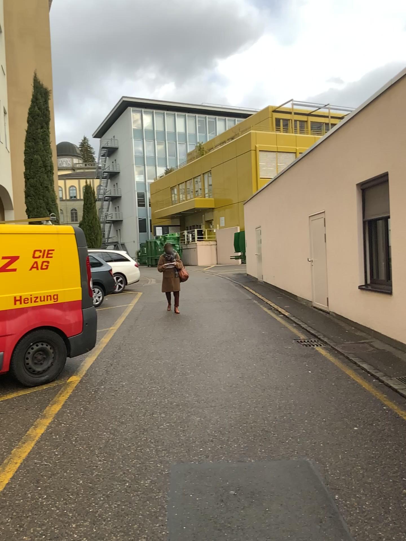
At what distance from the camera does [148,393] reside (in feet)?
15.4

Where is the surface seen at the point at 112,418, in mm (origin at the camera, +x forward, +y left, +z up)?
(4082, 819, -1400)

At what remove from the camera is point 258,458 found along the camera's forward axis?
3.33 metres

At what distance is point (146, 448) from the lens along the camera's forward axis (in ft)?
11.5

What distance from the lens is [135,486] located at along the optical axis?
2959 millimetres

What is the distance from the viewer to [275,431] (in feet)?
12.4

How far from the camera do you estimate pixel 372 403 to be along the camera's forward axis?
4281 mm

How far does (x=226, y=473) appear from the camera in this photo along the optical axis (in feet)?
10.00

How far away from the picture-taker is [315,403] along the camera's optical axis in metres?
4.35

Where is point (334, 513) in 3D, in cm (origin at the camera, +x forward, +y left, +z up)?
(267, -79, -148)

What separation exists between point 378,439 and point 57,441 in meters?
2.58

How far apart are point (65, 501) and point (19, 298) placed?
272 cm

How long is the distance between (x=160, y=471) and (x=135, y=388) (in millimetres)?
1750

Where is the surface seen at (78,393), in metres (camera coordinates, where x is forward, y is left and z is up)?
(4.81, 1.33, -1.38)

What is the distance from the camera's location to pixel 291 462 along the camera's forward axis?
314 centimetres
